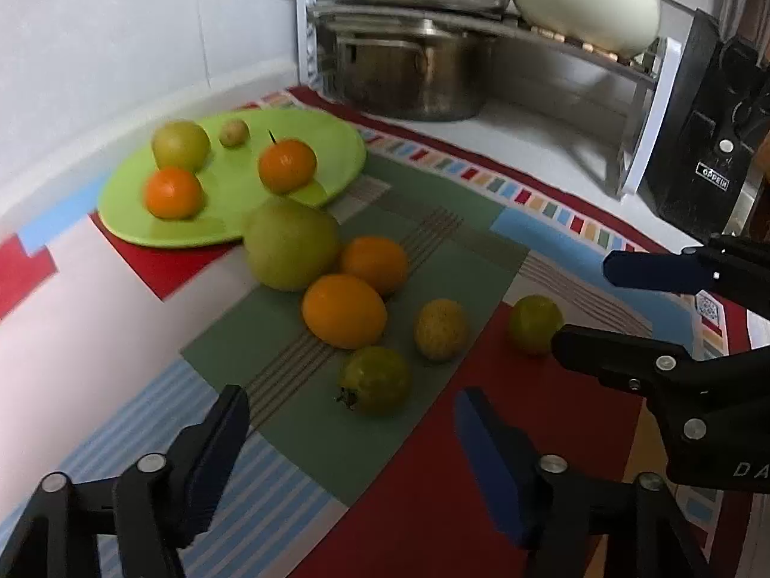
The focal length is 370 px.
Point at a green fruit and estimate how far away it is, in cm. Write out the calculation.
Location: (375, 381)
Opposite edges: (339, 372), (410, 388)
Size in the image = √((410 - 339)² + (388 - 372)²) = 73 px
True size ≈ 2.9 cm
Distance = focal length × true size / size in the image = 370 × 2.9 / 73 = 14.7 cm
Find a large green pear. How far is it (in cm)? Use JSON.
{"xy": [289, 244], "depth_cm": 16.6}
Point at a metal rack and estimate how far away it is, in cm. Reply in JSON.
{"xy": [481, 25], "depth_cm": 25.0}
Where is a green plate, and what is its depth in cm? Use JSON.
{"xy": [338, 141], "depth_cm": 28.9}
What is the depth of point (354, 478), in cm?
13.0
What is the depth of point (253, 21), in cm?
32.9
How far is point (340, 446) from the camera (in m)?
0.139
